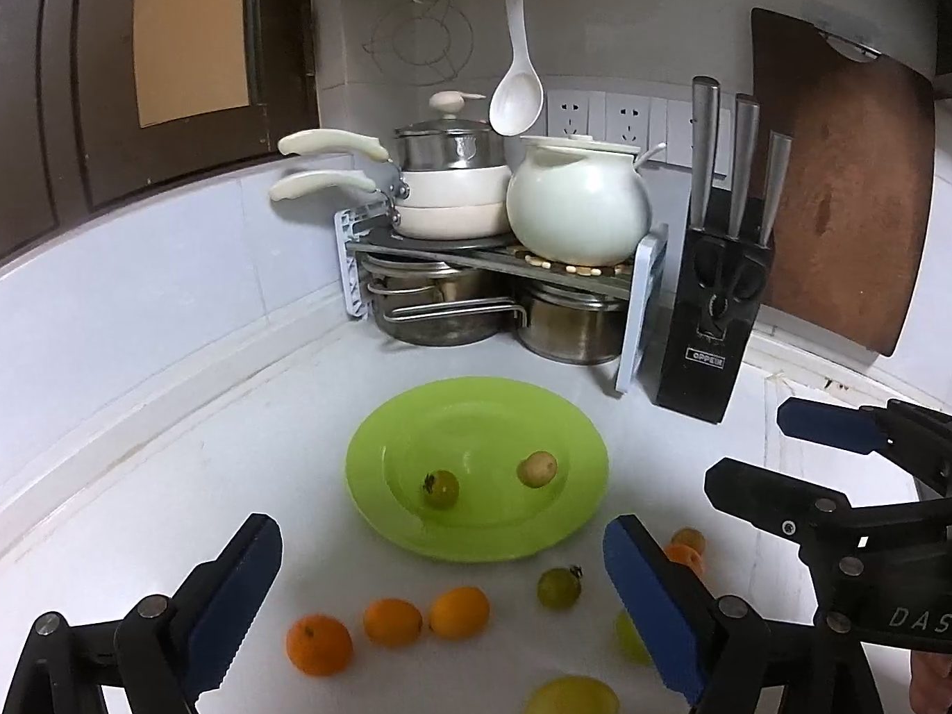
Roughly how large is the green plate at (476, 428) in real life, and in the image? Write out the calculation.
Actual size: about 21.3 cm
Edges: (346, 469), (607, 469)
Size in the image = 607 - 346 = 261 px
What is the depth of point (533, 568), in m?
0.277
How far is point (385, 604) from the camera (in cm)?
23.4
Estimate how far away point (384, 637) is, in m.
0.222
